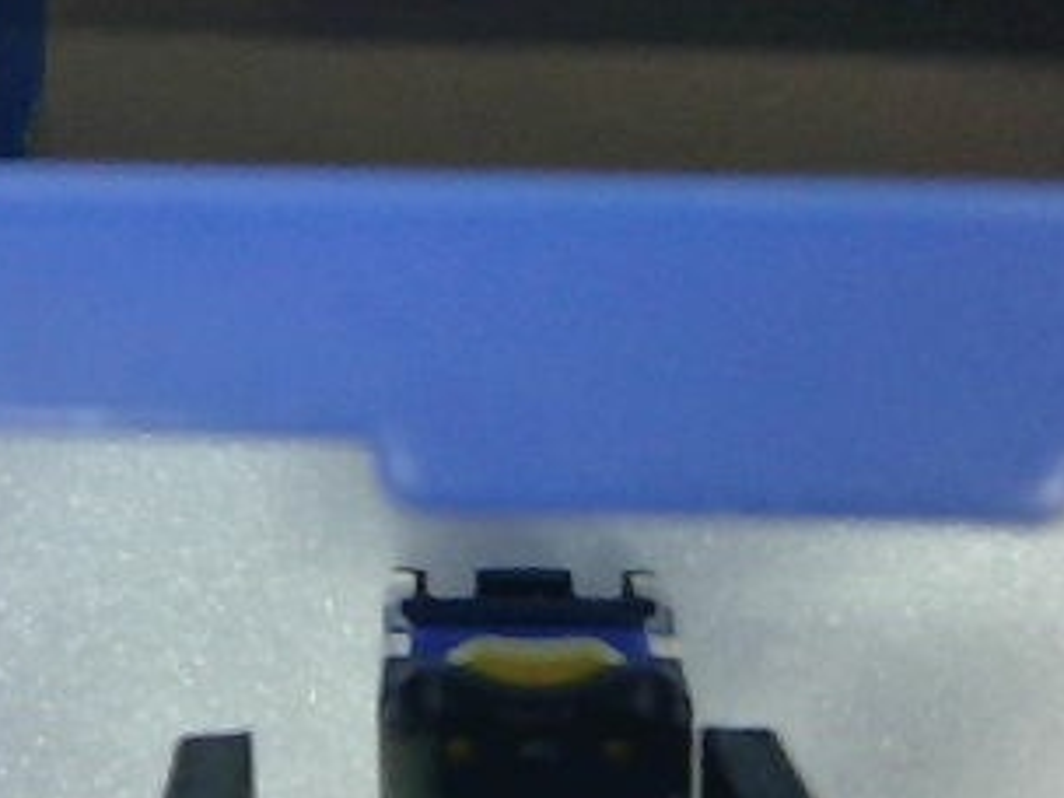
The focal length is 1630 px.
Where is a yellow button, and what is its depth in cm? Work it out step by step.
Position in the image: (530, 663)
Edge pixels: (453, 661), (621, 661)
Span in pixels = 621 − 453 = 168 px
Real span ≈ 1.6 cm
Distance = focal length × real span / span in pixels = 1630 × 1.6 / 168 = 15.5 cm
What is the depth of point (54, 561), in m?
0.188
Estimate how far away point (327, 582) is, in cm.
18.8
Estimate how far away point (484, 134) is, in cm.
20.7
